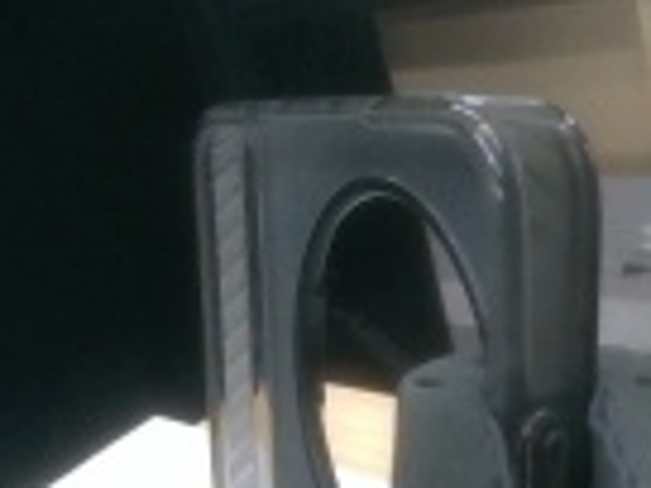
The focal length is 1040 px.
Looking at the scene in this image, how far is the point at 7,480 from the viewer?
143.8cm

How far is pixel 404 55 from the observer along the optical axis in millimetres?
2048

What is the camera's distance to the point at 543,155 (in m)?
0.096

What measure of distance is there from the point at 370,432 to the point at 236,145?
0.500m

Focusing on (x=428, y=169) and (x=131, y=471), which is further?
(x=131, y=471)

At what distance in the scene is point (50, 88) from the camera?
147.7 cm

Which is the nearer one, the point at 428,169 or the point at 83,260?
the point at 428,169

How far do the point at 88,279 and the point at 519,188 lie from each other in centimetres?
146.8

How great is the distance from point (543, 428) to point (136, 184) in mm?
1503

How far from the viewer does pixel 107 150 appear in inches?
60.41

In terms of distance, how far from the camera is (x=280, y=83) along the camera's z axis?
5.151 feet

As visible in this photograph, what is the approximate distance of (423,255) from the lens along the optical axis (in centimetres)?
154.4

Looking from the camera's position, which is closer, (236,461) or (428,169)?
(428,169)

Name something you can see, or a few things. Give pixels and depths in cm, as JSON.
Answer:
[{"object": "panel", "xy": [514, 198], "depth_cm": 9.5}]

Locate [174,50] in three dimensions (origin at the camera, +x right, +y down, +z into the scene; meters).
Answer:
(-0.213, -0.277, 1.593)

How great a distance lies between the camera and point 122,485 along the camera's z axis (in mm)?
614

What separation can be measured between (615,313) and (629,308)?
0.031 metres

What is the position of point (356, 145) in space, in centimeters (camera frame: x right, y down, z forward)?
(0.4, -1.1, 11.8)
